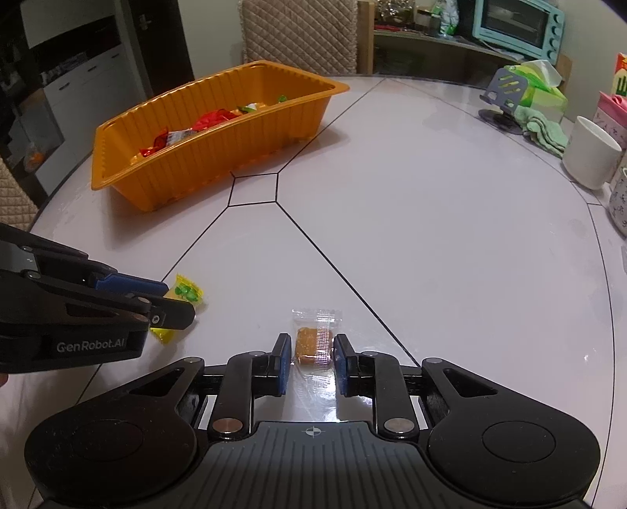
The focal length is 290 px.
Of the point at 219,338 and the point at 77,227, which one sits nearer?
the point at 219,338

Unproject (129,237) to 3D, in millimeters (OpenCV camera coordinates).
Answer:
(-181, -32, 245)

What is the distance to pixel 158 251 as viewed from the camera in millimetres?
232

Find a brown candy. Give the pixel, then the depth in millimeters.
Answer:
[309,345], 141 millimeters

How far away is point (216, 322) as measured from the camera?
190mm

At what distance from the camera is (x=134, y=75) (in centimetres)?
203.4

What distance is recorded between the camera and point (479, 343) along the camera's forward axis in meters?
0.170

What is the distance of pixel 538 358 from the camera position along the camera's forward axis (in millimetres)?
157

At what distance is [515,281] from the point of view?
19.6 cm

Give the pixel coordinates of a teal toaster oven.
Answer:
(519,26)

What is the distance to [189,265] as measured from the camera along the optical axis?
220 millimetres

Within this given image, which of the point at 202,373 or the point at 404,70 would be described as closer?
the point at 202,373

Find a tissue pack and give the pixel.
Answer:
[542,84]

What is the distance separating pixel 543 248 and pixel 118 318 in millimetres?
321

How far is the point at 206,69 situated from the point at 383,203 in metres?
1.366

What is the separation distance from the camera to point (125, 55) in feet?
5.948

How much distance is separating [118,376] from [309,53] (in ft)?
3.755

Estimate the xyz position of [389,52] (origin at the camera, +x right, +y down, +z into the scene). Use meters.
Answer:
(0.344, -0.992, 1.027)

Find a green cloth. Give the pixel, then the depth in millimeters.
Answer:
[542, 130], 313 millimeters

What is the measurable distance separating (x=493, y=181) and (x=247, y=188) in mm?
268

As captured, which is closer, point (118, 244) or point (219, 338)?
point (219, 338)
